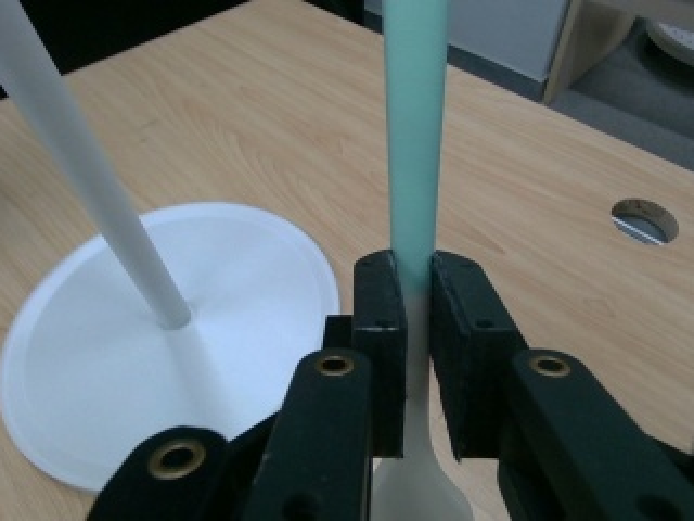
Determine whether the spot at pixel (603, 150) or the spot at pixel (460, 441) is closer to the camera. -> The spot at pixel (460, 441).
Can you tell how much farther the camera is from the spot at pixel (233, 341) than from the spot at pixel (350, 365)? Use mm. -> Around 226 mm.
how much further is the spot at pixel (256, 341) than the spot at pixel (432, 311) from the cam
Use mm. -> Around 194 mm.
Estimate the camera's range to the spot at pixel (313, 87). Use mm. -> Around 496 mm.
How long would a straight line from the spot at pixel (233, 341) to the spot at pixel (256, 341) be? Use mm. -> Around 15 mm.
